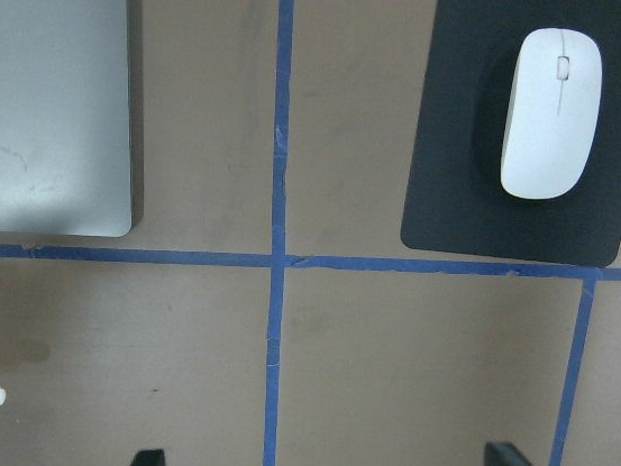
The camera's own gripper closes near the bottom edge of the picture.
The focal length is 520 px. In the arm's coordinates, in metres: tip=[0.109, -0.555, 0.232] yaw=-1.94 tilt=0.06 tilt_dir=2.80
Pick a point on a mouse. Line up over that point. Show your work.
Mouse: pixel (551, 120)
Spot straight below the gripper: (298, 292)
Gap right in the picture ≈ 0.169 m
Gap up in the picture ≈ 0.119 m
Picture right, in the arm's axes = (cos(yaw), sin(yaw)) = (cos(-1.94), sin(-1.94)) = (-0.361, -0.933)
Picture up, in the arm's axes = (-sin(yaw), cos(yaw)) = (0.933, -0.361)
Move = gap right * picture right + gap up * picture up = 0.169 * (-0.361, -0.933) + 0.119 * (0.933, -0.361) = (0.050, -0.201) m
Goal = tip + move = (0.109, -0.555) + (0.050, -0.201) = (0.159, -0.756) m
Distance to move = sqrt(0.050^2 + (-0.201)^2) = 0.207 m
Lined up before moving (within 0.02 m)? 0.207 >= 0.02, so no
